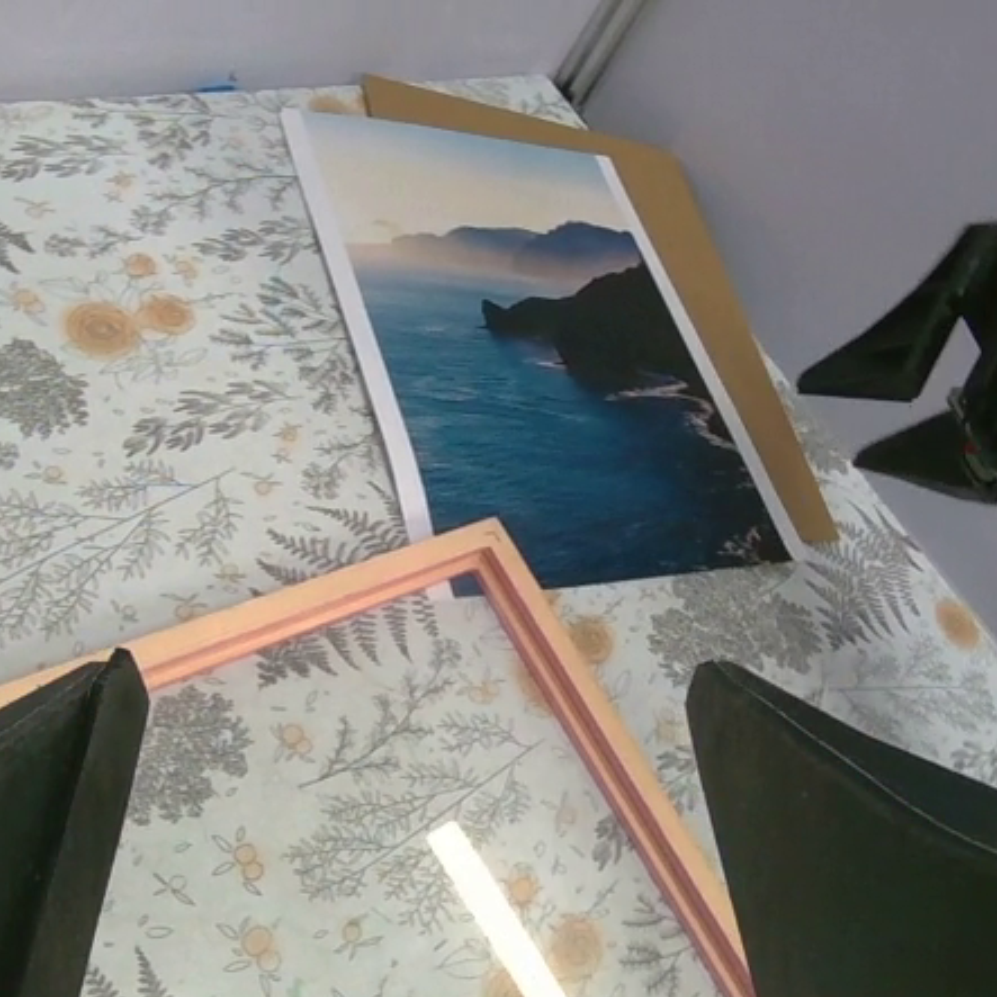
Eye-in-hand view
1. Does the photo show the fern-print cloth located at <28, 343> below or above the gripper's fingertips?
Above.
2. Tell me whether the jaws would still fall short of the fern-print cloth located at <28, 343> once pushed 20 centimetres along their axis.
Yes.
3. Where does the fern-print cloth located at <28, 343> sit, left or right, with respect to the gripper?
left
